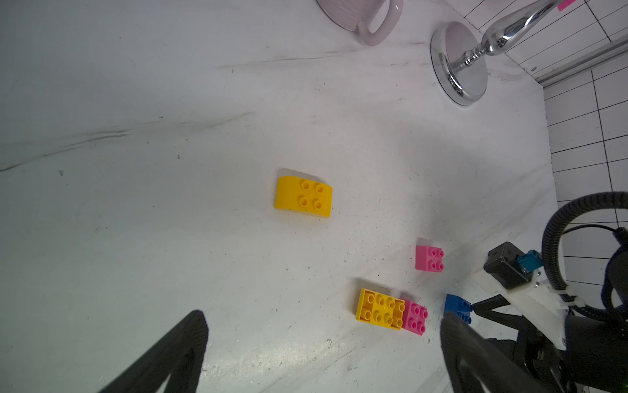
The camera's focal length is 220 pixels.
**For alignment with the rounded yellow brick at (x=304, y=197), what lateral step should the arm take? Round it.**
left by 2 cm

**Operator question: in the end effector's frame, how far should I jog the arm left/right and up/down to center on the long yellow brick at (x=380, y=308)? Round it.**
right by 6 cm, then down by 13 cm

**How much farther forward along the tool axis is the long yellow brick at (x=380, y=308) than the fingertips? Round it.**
11 cm

